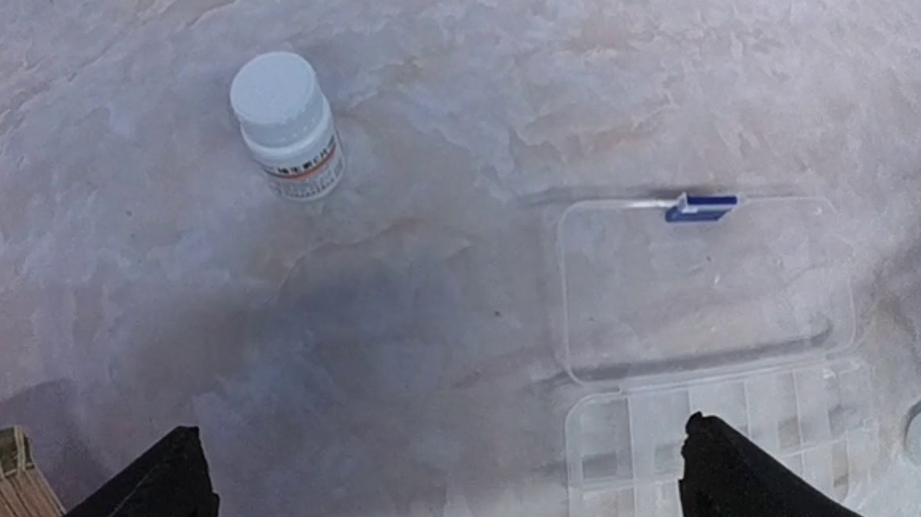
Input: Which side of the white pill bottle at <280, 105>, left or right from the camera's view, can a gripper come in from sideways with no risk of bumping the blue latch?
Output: Left
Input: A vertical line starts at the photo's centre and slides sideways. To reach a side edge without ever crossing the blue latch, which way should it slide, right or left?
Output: Left
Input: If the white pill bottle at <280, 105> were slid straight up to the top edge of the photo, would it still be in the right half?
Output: No
